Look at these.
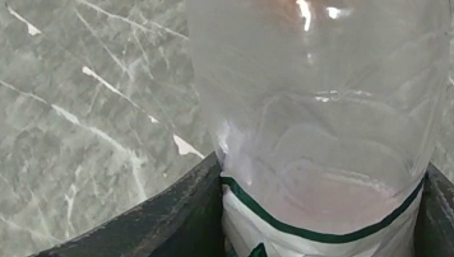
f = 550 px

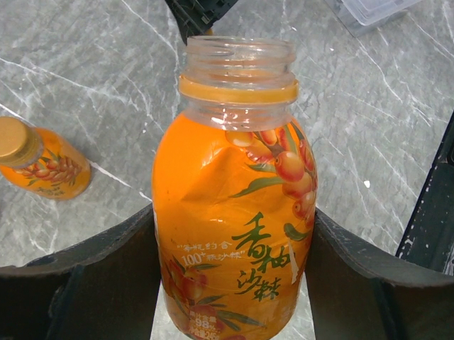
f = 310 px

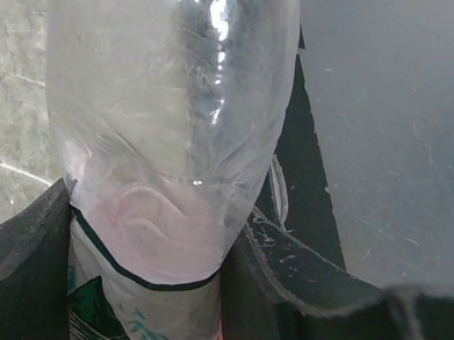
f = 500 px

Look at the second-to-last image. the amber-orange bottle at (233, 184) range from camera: 4 in
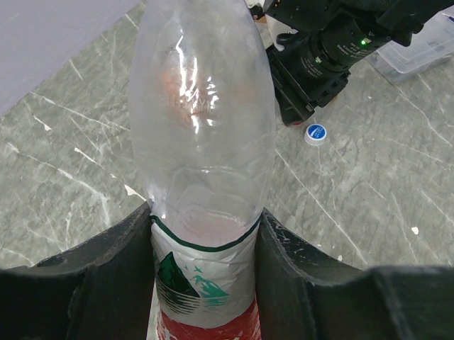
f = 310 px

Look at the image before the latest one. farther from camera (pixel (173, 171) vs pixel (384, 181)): pixel (384, 181)
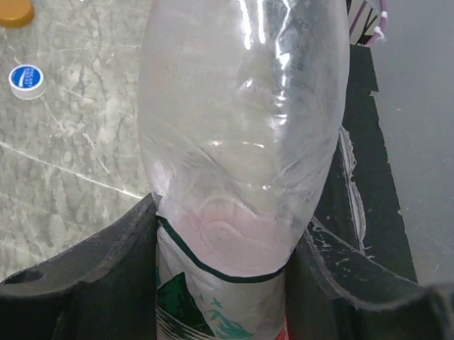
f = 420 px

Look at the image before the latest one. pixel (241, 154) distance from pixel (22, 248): 17 in
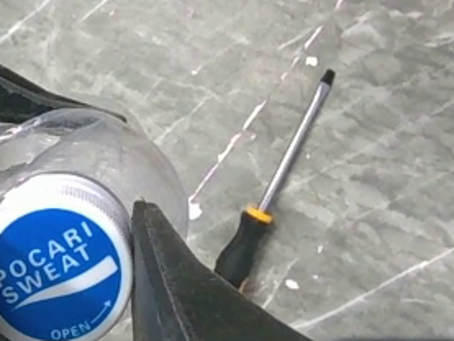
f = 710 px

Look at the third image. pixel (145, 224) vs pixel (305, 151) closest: pixel (145, 224)
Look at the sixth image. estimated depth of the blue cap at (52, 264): 5 in
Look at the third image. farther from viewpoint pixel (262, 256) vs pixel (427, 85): pixel (427, 85)
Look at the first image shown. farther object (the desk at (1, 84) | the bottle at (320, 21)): the desk
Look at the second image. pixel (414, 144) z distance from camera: 17 in
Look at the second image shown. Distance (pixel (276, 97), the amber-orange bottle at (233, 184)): 1 in
